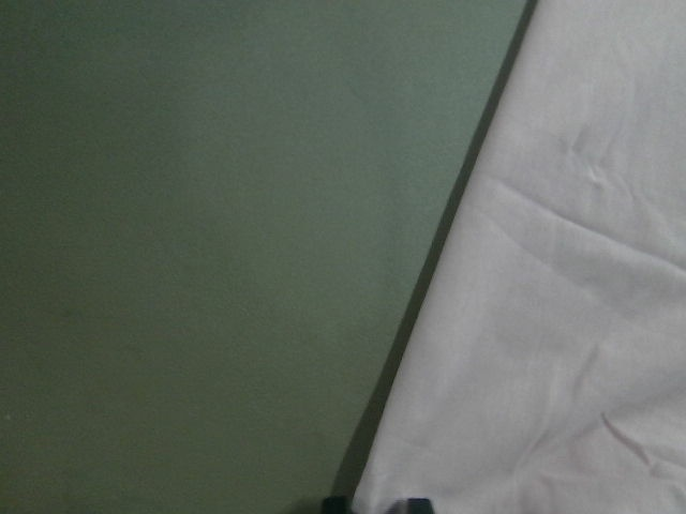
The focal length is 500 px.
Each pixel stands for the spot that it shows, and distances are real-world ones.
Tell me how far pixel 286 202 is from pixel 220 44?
56mm

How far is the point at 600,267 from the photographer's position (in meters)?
0.179

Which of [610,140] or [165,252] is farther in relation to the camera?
[610,140]

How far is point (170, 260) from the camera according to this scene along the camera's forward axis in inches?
6.14

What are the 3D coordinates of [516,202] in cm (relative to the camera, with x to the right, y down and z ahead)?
(6.1, -2.0, 17.5)

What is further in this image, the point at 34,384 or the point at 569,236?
the point at 569,236

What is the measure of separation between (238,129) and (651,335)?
16.2 centimetres

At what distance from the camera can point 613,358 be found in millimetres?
177

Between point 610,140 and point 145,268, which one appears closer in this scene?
point 145,268

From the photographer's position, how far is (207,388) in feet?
0.511

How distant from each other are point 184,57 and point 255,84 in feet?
0.077

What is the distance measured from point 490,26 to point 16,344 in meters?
0.187

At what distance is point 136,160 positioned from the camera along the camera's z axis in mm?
156

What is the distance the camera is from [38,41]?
0.153 meters

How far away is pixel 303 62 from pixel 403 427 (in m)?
0.125

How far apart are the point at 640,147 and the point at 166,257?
172 millimetres

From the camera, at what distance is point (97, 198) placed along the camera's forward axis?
153 millimetres

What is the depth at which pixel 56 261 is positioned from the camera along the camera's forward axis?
0.151m

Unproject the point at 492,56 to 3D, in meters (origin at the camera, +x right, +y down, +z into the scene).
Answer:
(0.053, -0.072, 0.177)

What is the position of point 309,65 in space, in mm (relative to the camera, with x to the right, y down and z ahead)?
(-11, -65, 166)

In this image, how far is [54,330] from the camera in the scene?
5.89 inches
